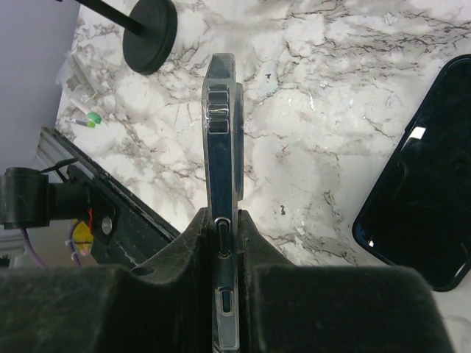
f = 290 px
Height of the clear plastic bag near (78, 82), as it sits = 1.0 in.
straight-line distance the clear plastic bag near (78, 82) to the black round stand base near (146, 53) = 8.8 in.
